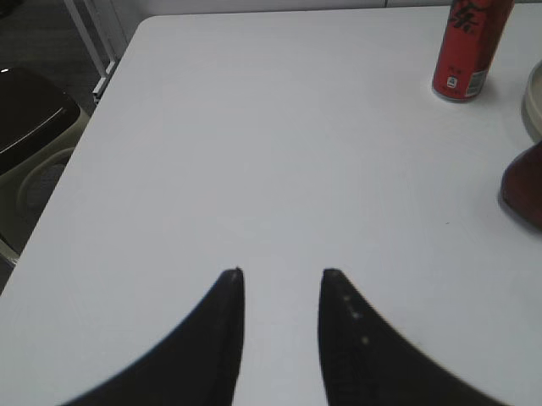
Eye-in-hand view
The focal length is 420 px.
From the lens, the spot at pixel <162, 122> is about 49.0 cm away.
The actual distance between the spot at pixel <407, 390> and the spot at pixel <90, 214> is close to 40.3 cm.
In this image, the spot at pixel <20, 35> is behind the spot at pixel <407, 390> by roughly 211.4 cm.
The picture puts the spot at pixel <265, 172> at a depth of 42.7 cm.
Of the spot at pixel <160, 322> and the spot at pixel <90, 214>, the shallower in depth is the spot at pixel <160, 322>.
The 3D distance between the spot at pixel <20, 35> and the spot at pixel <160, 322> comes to 238.1 cm.
